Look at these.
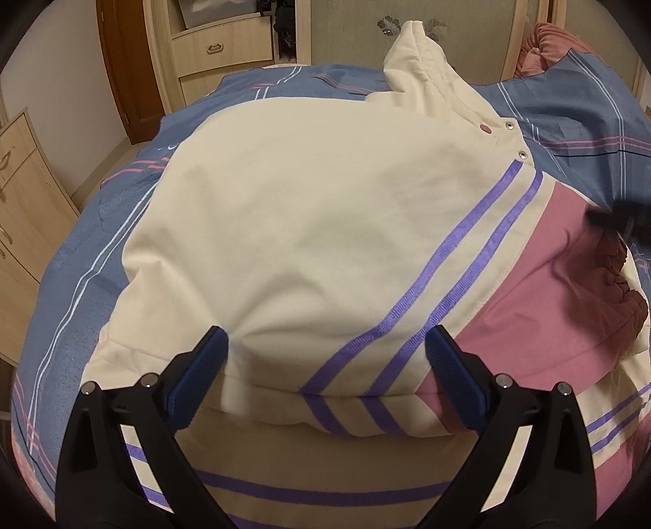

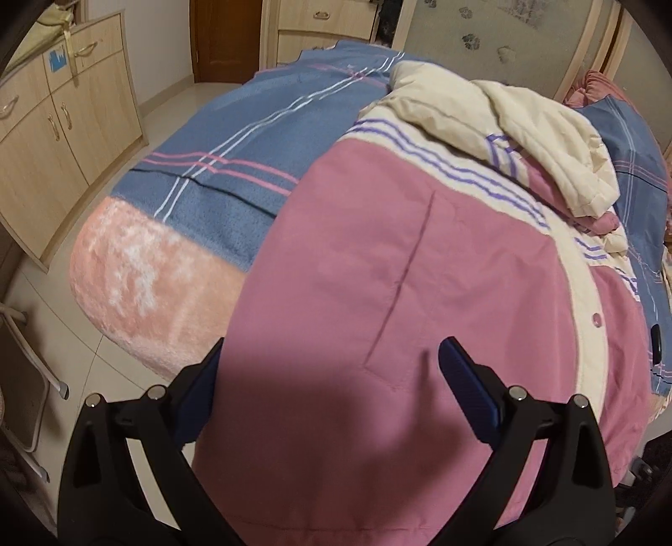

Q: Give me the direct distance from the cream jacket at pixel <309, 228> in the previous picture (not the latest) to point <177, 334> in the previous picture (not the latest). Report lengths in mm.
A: Approximately 80 mm
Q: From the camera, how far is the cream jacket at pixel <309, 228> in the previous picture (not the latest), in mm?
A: Approximately 105 mm
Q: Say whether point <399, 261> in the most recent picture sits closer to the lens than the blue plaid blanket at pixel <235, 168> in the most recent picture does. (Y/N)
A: Y
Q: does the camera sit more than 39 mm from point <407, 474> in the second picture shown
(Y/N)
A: Y
